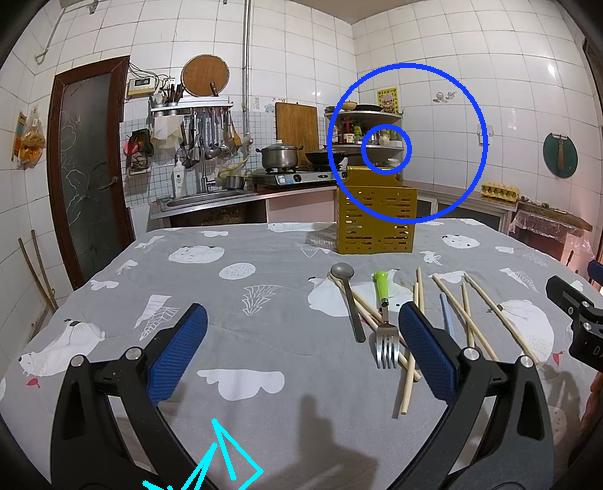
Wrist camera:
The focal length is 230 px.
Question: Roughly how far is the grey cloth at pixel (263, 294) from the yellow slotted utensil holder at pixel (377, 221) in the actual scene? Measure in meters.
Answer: About 0.24 m.

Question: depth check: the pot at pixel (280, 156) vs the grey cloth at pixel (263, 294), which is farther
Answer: The pot is deeper.

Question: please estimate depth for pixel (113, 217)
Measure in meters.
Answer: I'd say 1.21 m.

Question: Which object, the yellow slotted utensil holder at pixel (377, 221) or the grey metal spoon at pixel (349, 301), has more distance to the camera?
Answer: The yellow slotted utensil holder, I'd say.

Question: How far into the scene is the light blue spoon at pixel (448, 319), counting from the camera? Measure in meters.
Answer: Somewhere near 0.23 m.

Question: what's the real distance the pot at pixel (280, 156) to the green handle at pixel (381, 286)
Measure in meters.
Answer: Close to 1.29 m.

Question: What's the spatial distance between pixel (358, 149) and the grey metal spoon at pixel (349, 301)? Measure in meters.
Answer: About 2.10 m apart.

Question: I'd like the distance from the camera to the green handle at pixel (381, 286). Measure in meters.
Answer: 0.31 m from the camera.

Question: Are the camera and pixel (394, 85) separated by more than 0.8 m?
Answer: yes

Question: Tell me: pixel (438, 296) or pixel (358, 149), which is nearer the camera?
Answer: Looks like pixel (438, 296).

